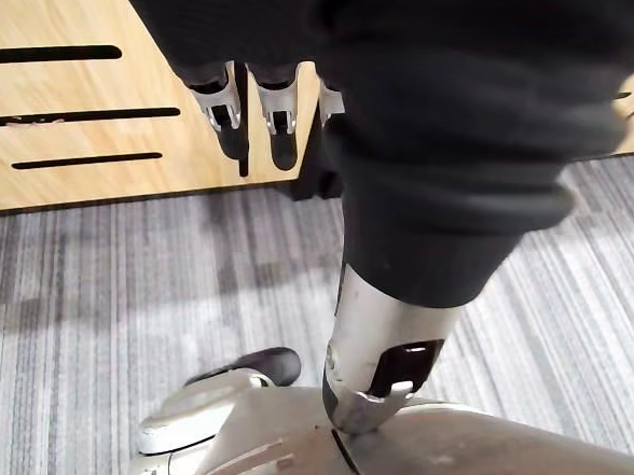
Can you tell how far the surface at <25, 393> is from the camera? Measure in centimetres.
Depth: 52.5 cm.
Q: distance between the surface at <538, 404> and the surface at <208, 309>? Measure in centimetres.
Looks like 66.5 cm.
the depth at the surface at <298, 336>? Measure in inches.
Around 23.8 in.
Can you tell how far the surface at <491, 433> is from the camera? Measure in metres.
Estimated at 0.098 m.
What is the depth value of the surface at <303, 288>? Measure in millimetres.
The camera is 643 mm from the surface at <303, 288>.
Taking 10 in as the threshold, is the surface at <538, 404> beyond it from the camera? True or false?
True
